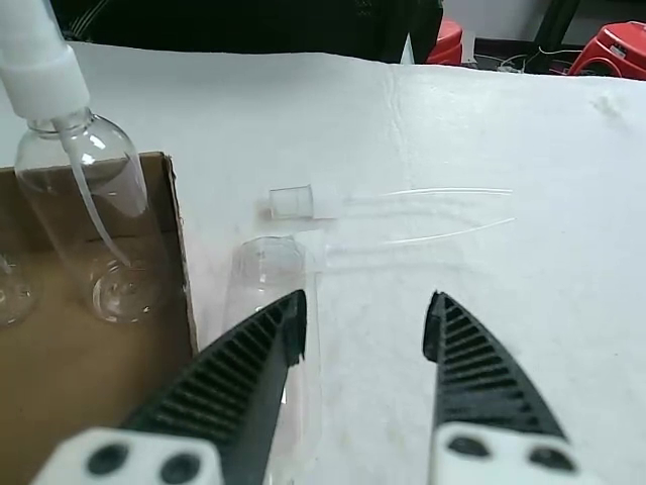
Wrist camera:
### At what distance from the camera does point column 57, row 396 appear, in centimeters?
19.1 cm

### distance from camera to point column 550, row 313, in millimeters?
249 mm

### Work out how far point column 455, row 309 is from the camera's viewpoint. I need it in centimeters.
11.7 cm

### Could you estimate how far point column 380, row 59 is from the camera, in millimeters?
529 mm

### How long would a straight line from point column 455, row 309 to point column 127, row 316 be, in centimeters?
16.4 cm

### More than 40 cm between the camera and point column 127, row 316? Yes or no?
no

